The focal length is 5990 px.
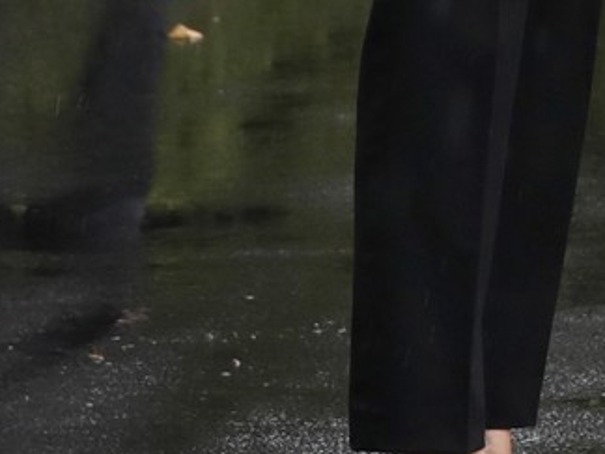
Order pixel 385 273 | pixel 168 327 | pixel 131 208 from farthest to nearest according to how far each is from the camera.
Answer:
pixel 131 208
pixel 168 327
pixel 385 273

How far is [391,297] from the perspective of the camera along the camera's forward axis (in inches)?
246

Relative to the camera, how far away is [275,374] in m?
9.49

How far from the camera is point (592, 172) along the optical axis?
1299 centimetres

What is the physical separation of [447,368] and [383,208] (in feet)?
0.59

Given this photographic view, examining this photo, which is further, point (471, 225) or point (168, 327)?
point (168, 327)

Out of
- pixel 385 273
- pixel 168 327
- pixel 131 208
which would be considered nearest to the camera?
pixel 385 273

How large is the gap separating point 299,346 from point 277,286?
37.2 inches

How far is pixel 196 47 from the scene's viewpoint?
56.0 ft

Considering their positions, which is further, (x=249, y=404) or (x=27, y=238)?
(x=27, y=238)

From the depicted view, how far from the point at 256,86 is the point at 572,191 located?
890 centimetres

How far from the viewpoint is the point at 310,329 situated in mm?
10125

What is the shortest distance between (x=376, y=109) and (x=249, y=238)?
5.46 meters

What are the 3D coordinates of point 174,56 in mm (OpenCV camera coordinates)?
(-356, -473, 16704)

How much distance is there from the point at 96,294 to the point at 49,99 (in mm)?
4573

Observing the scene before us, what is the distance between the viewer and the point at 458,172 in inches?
245

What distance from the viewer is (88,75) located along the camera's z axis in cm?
1607

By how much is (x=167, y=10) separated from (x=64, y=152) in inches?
190

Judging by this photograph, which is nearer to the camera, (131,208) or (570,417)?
(570,417)

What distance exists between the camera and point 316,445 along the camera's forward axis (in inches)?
337

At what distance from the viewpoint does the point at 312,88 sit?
15.5 metres

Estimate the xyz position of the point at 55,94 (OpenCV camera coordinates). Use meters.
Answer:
(-0.64, -0.34, 15.47)

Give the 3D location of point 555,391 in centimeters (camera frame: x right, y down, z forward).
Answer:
(39, 25, 914)
